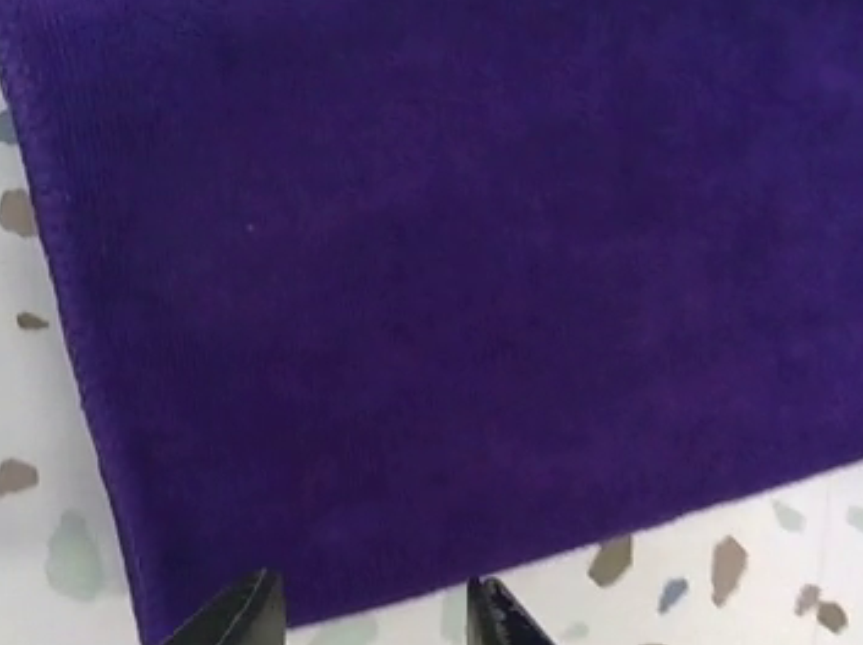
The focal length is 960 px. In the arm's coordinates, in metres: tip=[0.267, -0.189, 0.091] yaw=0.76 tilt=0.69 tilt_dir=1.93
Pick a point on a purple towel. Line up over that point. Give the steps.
Purple towel: pixel (492, 228)
Spot straight below the gripper: (286, 483)
Gap right in the image ≈ 0.047 m
Gap up in the image ≈ 0.056 m
Image right, in the arm's axes = (cos(yaw), sin(yaw)) = (cos(0.76), sin(0.76)) = (0.725, 0.689)
Image up, in the arm's axes = (-sin(yaw), cos(yaw)) = (-0.689, 0.725)
Move = gap right × image right + gap up × image up = 0.047 × (0.725, 0.689) + 0.056 × (-0.689, 0.725) = (-0.005, 0.073) m
Target = tip + move = (0.267, -0.189) + (-0.005, 0.073) = (0.262, -0.116) m
Length of the move = √((-0.005)² + 0.073²) = 0.073 m
Already lined up (within 0.02 m)? 0.073 ≥ 0.02, so no
